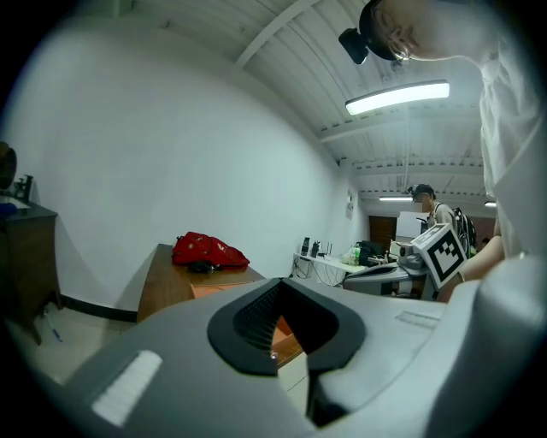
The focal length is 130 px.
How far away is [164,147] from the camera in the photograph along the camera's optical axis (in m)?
0.68

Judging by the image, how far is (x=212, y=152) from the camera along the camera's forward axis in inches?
36.39

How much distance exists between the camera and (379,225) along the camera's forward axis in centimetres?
445.6

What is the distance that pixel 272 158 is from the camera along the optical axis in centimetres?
134.2

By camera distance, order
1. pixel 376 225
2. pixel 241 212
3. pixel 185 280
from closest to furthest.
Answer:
1. pixel 185 280
2. pixel 241 212
3. pixel 376 225

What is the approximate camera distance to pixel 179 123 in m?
0.71

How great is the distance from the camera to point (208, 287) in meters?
0.35

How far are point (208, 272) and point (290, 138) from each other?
1.69 metres

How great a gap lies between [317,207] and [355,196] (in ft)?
5.01

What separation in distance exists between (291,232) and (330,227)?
3.863 ft

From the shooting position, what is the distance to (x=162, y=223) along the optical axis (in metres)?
0.74

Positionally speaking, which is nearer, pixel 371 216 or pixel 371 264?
pixel 371 264

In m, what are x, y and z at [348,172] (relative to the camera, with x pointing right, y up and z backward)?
(1.552, 0.987, -2.453)

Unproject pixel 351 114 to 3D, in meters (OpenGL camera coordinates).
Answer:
(0.864, 1.186, -1.097)

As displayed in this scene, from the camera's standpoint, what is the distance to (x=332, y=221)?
2.43 m

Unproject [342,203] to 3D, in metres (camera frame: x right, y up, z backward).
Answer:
(1.337, 0.309, -2.403)

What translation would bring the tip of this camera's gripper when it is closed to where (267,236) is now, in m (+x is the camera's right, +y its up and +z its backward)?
(-0.099, -0.142, -1.278)

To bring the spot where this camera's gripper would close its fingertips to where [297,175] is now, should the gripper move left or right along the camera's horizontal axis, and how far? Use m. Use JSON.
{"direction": "right", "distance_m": 0.276}

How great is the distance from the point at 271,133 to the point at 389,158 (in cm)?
249.6

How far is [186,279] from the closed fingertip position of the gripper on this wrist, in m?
0.57

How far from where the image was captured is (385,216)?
4.28 metres

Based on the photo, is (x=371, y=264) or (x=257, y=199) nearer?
(x=257, y=199)

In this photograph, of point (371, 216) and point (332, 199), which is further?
point (371, 216)

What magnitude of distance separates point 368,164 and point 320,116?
5.544 ft

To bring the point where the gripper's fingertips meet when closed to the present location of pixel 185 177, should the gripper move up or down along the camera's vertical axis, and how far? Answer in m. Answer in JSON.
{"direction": "up", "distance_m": 0.357}

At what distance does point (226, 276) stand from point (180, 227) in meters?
0.55

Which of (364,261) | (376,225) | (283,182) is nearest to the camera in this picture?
(283,182)
